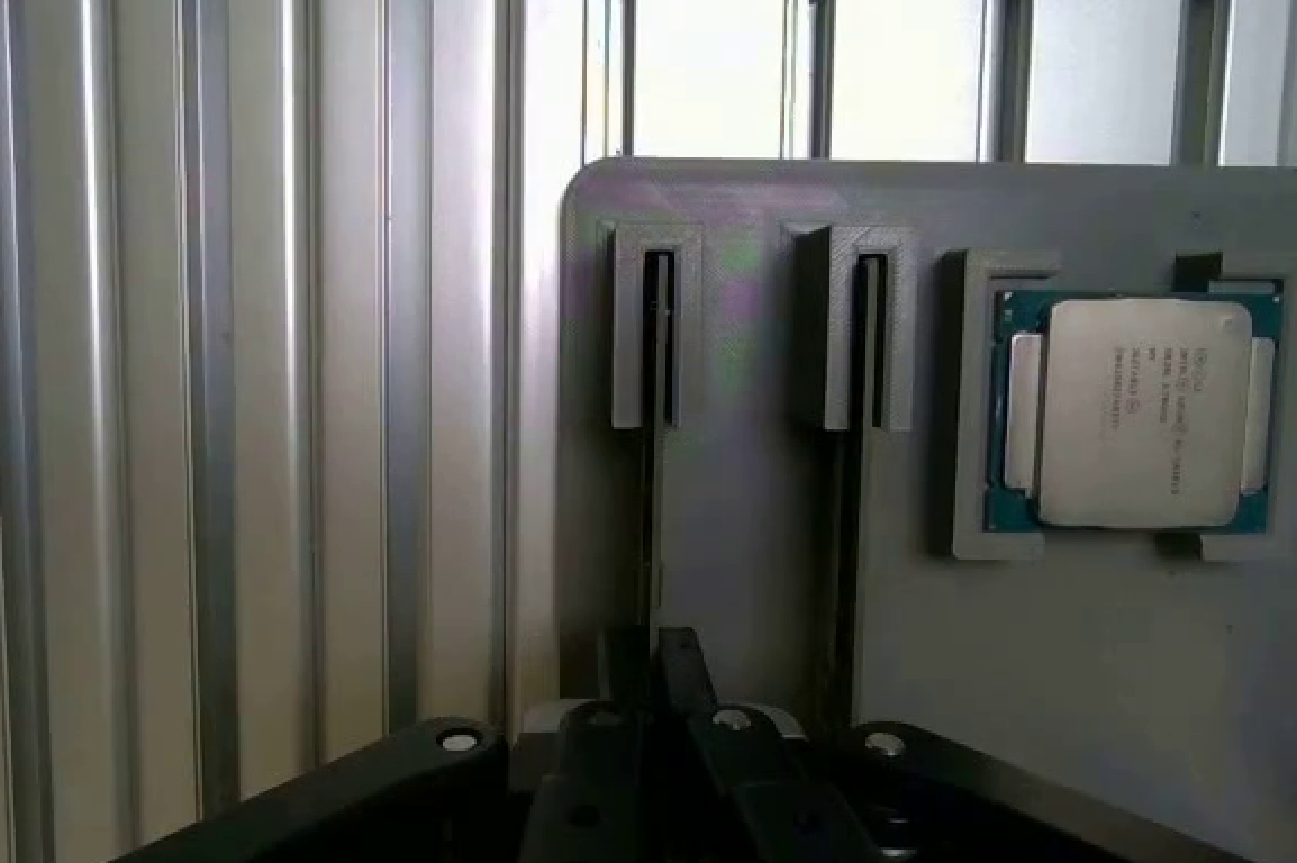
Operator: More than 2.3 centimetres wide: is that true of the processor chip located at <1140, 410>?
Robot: yes
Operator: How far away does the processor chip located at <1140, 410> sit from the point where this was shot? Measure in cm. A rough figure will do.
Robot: 16 centimetres
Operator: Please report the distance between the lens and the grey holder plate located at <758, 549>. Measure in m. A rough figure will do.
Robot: 0.18 metres
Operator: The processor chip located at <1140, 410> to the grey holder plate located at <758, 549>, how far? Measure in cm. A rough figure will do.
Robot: 7 centimetres
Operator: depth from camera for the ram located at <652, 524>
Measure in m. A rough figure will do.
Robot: 0.17 metres
